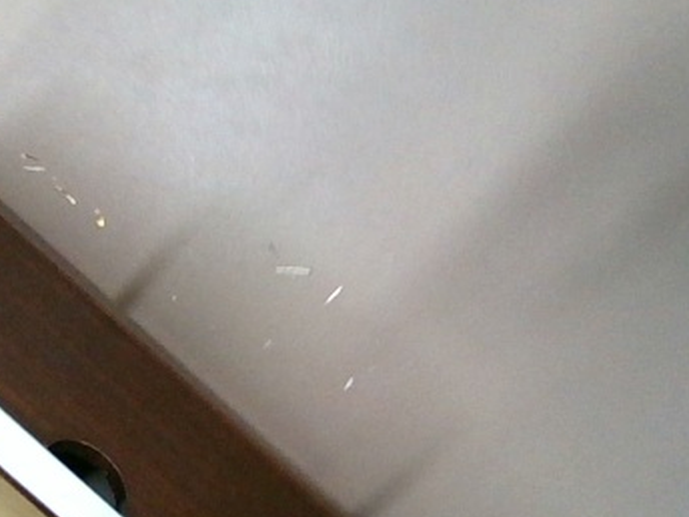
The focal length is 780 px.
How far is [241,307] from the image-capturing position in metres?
0.388

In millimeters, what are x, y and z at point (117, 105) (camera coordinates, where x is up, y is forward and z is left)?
(74, 364, 109)

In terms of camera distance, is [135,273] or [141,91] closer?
[141,91]

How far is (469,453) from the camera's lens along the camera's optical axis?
395 mm

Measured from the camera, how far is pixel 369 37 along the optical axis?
34.0cm

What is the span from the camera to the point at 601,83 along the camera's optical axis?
33.5 cm

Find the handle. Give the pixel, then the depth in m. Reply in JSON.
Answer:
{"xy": [73, 499], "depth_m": 0.244}

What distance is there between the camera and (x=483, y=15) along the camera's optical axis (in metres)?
0.332

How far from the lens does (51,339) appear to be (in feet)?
1.125

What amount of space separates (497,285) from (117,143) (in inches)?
7.58

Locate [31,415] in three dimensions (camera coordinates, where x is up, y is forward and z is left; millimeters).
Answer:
(-63, 296, 125)

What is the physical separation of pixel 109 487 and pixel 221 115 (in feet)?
0.570

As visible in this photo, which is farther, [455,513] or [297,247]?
[455,513]

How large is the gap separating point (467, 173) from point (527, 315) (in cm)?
7.2

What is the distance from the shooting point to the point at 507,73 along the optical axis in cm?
33.8

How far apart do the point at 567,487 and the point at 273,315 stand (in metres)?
0.166

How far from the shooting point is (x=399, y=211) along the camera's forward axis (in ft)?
1.188

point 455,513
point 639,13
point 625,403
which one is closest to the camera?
point 639,13
